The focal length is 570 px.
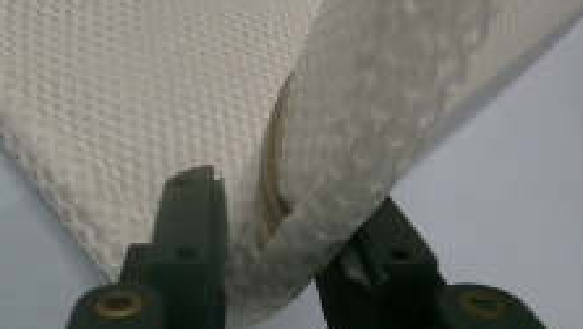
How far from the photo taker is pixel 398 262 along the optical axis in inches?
3.05

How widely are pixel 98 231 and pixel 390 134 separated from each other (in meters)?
0.07

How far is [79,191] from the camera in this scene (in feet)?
0.39

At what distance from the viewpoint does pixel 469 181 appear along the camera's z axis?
0.682 ft

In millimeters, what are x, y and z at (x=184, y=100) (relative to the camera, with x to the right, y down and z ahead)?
(-31, -19, 163)

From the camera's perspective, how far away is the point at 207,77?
0.17 meters

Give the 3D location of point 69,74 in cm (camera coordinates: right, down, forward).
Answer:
(-6.0, -2.5, 14.9)

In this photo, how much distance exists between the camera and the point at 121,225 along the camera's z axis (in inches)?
4.63

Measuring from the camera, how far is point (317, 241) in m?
0.09

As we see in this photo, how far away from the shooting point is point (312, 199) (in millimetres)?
82

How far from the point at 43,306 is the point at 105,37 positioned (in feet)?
0.27

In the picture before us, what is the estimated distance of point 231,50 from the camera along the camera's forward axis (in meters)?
0.18

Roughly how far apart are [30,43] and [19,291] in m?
0.07

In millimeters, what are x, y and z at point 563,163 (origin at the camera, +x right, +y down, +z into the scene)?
(107, 0, 241)

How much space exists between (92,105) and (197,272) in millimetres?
86

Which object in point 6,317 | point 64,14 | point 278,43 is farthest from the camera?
point 278,43

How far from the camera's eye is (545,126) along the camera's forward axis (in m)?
0.25

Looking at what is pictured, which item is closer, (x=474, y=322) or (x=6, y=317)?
(x=474, y=322)

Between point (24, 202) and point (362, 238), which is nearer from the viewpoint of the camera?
point (362, 238)

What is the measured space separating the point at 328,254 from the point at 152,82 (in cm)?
9.4

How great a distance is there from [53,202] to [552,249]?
169 mm

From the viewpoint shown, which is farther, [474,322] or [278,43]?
[278,43]

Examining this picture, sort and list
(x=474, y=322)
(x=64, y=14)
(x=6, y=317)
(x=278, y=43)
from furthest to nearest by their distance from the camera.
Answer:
(x=278, y=43) → (x=64, y=14) → (x=6, y=317) → (x=474, y=322)
